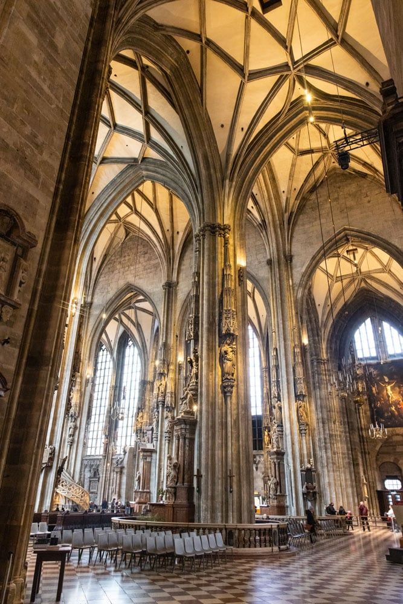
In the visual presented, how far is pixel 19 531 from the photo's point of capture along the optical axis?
5480 mm

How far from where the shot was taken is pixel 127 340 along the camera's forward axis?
37.2 meters

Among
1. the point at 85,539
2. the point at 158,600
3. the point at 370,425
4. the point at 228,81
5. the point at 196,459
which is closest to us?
the point at 158,600

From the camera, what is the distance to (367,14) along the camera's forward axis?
14203 mm

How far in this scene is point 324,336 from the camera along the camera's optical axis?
29859 millimetres

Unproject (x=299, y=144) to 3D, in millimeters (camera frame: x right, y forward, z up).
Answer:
(4874, 21312, 7838)

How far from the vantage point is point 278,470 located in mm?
19391

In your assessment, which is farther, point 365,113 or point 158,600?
point 365,113

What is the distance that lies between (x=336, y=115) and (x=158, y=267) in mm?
14447

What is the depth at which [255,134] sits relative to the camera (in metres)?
18.1

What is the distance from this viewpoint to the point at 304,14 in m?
14.6

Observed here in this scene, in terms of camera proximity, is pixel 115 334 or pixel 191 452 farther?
pixel 115 334

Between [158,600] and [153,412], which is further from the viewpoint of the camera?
[153,412]

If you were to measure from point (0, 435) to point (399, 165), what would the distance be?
19.6ft

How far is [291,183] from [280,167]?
45.3 inches

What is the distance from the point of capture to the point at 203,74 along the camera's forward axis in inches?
639

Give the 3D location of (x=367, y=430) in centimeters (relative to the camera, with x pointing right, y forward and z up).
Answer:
(1240, 3206, -966)

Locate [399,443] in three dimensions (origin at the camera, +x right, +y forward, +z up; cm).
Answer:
(1443, 3116, -1027)

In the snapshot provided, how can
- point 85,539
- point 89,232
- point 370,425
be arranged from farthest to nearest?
point 370,425, point 89,232, point 85,539

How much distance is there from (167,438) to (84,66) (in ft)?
57.7

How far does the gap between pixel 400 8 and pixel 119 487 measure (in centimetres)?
3249

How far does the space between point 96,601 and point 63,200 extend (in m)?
6.11

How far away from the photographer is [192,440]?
45.2 ft
